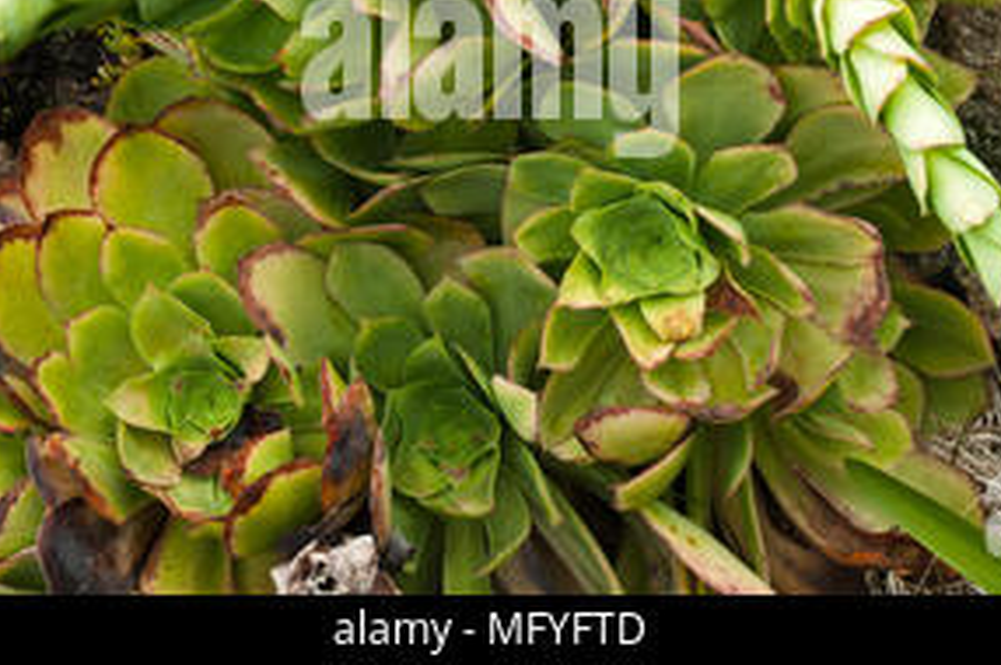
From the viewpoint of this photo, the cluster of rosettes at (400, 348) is 602 millimeters away.
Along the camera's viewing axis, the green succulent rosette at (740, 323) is 581 millimeters out.
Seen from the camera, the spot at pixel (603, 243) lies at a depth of 582 millimeters.
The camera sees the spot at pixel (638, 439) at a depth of 568 millimeters.
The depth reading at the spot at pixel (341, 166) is 617 millimeters.
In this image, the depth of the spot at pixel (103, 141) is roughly 628 millimeters.
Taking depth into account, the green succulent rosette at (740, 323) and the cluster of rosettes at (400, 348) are 96 millimeters apart.
